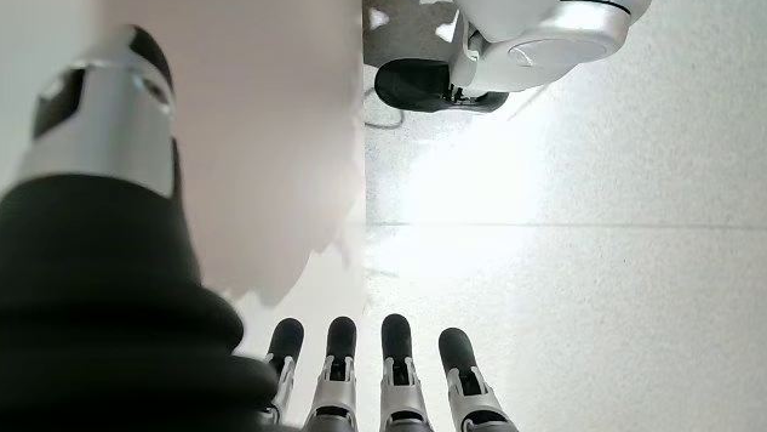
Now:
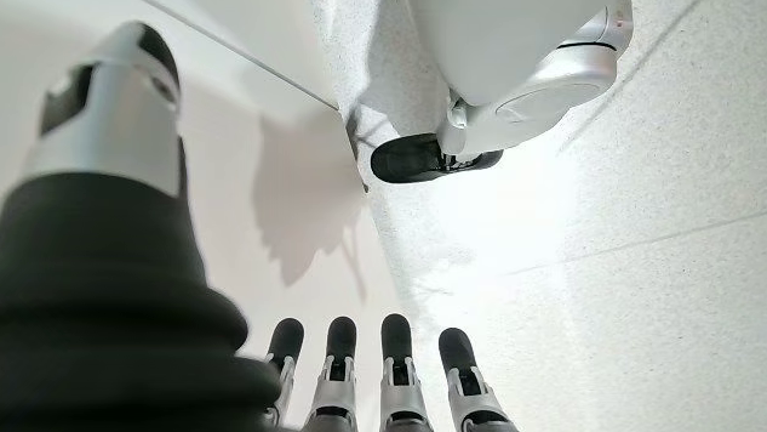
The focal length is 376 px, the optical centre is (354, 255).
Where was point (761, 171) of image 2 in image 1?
[717, 186]
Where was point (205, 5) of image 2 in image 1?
out of view
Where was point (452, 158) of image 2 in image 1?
[459, 90]
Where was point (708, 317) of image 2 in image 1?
[631, 308]
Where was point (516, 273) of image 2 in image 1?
[480, 226]
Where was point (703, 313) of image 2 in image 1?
[628, 304]
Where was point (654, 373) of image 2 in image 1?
[570, 348]
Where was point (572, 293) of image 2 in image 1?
[523, 257]
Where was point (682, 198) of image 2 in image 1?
[644, 192]
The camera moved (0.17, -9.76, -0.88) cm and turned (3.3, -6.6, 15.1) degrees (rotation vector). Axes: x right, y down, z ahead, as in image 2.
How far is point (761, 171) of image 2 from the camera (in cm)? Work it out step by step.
In image 1: (717, 186)
Lens distortion: too large to triangulate
Estimated depth: about 51.7 cm
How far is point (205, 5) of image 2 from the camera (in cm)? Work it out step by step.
In image 1: out of view, so can't triangulate
Estimated depth: about 18.9 cm
